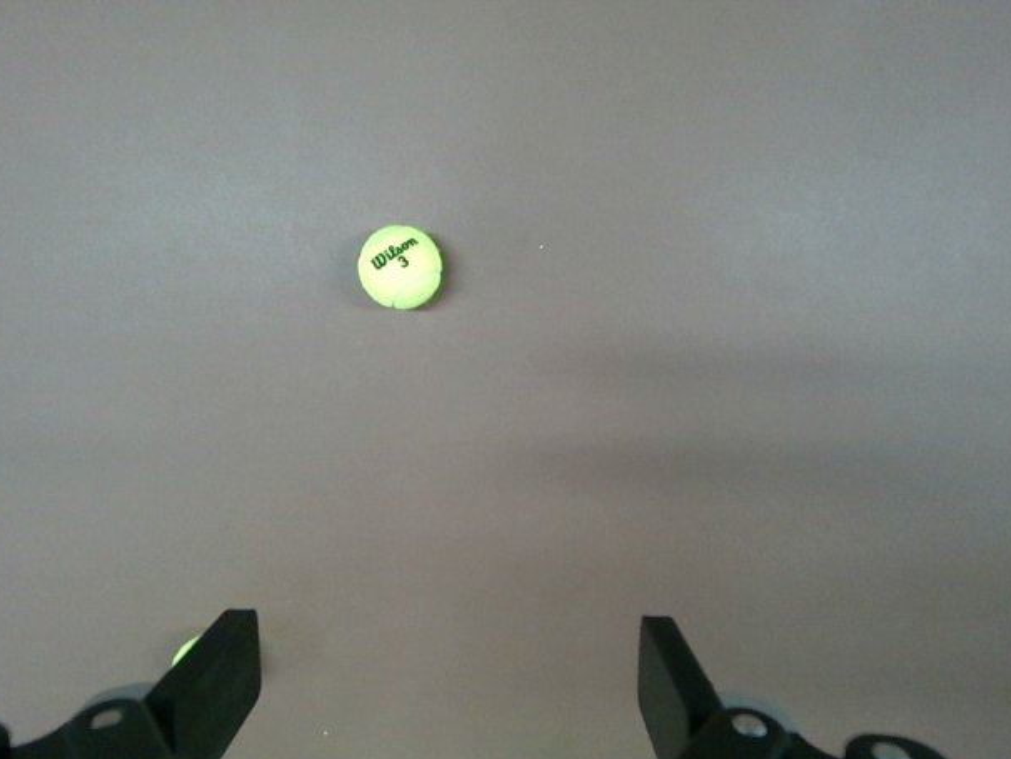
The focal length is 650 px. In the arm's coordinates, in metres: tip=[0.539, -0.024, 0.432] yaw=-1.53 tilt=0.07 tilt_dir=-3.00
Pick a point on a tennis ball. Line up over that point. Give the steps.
Tennis ball: pixel (397, 257)
Going straight down, the gripper lands at: (476, 402)
Gap right in the image: about -0.059 m
Gap up in the image: about 0.127 m
Image right, in the arm's axes = (cos(yaw), sin(yaw)) = (cos(-1.53), sin(-1.53)) = (0.041, -0.999)
Image up, in the arm's axes = (-sin(yaw), cos(yaw)) = (0.999, 0.041)
Move = gap right * image right + gap up * image up = -0.059 * (0.041, -0.999) + 0.127 * (0.999, 0.041) = (0.124, 0.064) m
Goal = tip + move = (0.539, -0.024) + (0.124, 0.064) = (0.663, 0.040) m
Length of the move = sqrt(0.124^2 + 0.064^2) = 0.140 m
Lined up before the move (within 0.02 m)? 0.140 >= 0.02, so no
